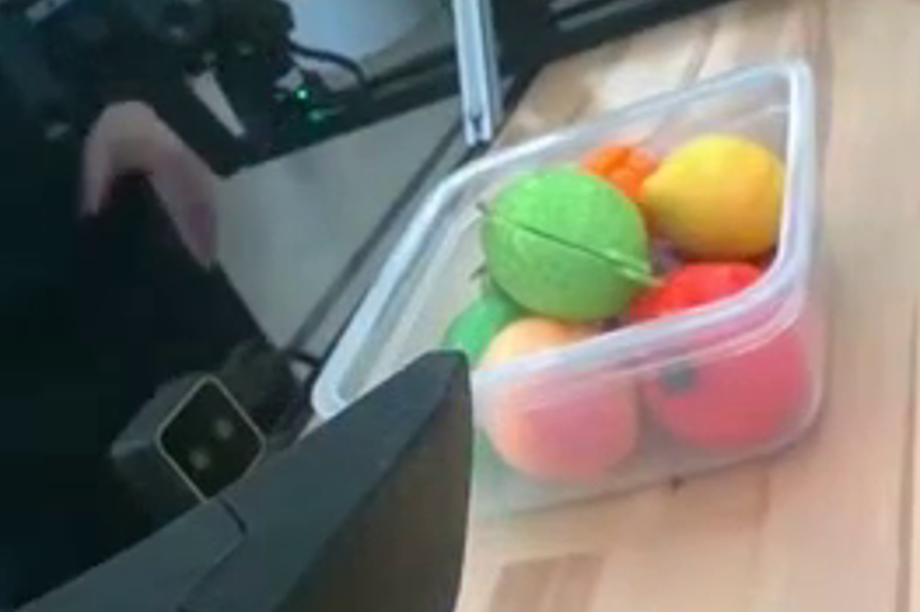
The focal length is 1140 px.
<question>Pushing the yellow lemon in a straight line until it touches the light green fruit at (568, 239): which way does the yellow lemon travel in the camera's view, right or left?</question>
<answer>left</answer>
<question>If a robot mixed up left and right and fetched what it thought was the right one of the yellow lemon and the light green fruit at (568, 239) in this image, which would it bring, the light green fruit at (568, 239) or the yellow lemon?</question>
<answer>the light green fruit</answer>
